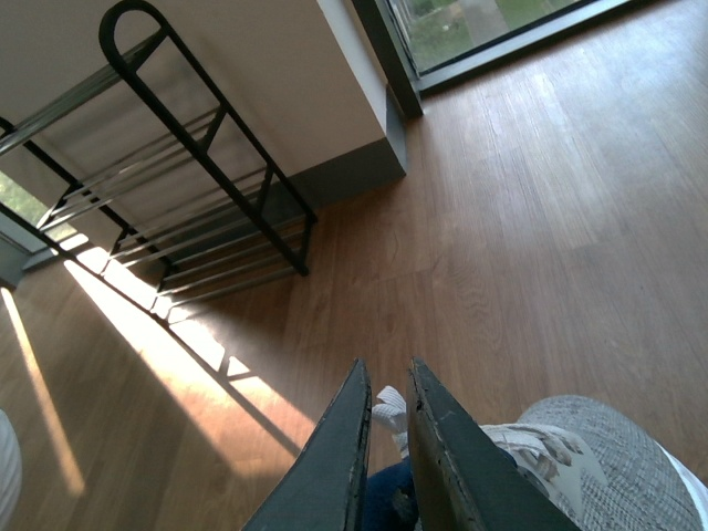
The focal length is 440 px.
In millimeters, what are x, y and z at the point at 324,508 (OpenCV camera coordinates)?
(-4, 32, 59)

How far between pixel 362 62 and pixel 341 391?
3.144ft

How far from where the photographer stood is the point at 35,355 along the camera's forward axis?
1332mm

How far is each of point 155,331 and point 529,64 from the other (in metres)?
1.142

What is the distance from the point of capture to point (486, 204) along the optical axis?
0.845m

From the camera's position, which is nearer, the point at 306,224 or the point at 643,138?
the point at 643,138

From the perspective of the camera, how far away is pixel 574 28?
104.9 centimetres

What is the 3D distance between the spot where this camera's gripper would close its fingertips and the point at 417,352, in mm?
633

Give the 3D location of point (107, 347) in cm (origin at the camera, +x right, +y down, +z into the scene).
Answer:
(-65.8, 20.7, 116.9)

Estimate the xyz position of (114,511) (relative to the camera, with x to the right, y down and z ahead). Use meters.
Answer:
(-0.449, 0.453, 0.817)

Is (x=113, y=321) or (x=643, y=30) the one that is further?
(x=113, y=321)

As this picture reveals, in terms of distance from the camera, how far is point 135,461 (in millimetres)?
869

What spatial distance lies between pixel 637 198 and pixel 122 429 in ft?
3.579

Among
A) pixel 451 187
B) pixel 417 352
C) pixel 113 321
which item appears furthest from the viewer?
pixel 113 321

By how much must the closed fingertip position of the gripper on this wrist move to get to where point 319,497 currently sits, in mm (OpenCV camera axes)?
(-13, 9, -40)

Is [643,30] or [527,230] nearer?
[527,230]

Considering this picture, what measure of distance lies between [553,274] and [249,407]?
579mm

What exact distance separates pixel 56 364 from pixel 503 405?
1.231m

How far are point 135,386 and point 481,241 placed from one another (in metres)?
0.833

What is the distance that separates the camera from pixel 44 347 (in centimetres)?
133.6

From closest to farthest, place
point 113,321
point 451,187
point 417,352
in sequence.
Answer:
point 417,352, point 451,187, point 113,321

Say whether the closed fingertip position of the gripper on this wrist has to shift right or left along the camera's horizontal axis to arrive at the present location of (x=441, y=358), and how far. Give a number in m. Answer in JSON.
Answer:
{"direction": "right", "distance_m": 0.130}

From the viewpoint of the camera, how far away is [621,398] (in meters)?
0.545

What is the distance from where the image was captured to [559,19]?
3.568 feet

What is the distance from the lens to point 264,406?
800 millimetres

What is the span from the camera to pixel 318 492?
0.061m

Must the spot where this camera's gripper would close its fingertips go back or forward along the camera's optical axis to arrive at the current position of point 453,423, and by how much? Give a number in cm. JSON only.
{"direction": "back", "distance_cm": 2.4}
